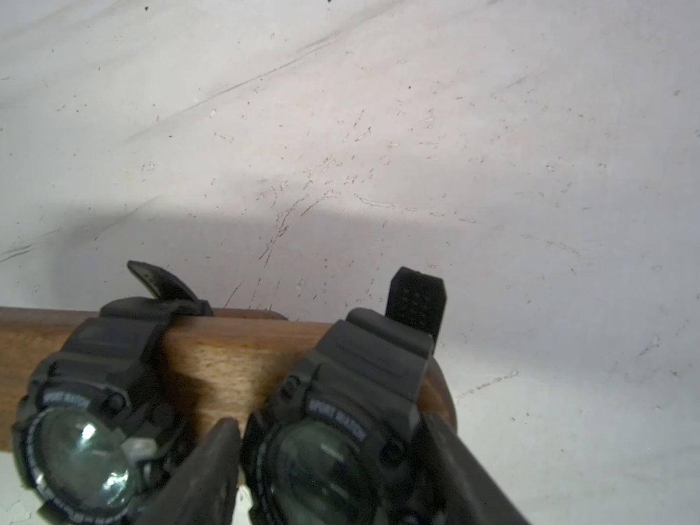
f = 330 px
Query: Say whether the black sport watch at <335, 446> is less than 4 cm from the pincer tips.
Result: yes
